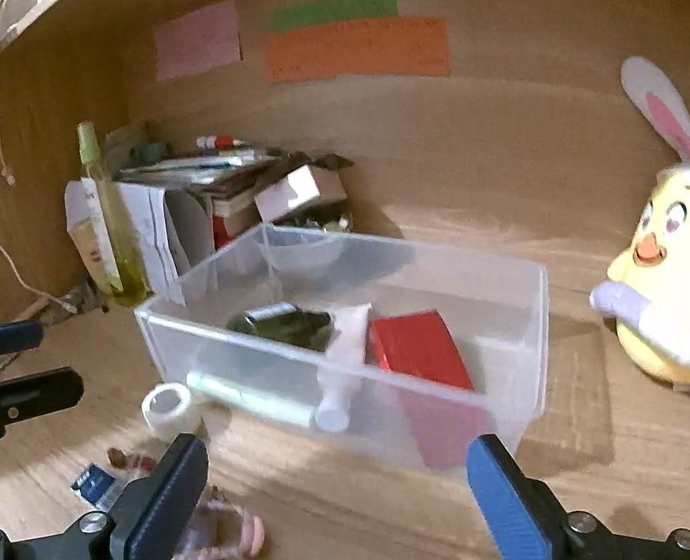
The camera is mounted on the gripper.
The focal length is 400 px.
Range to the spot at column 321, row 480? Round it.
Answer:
22 centimeters.
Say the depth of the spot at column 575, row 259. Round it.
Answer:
37 centimeters.
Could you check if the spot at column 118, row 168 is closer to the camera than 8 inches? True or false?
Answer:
False.
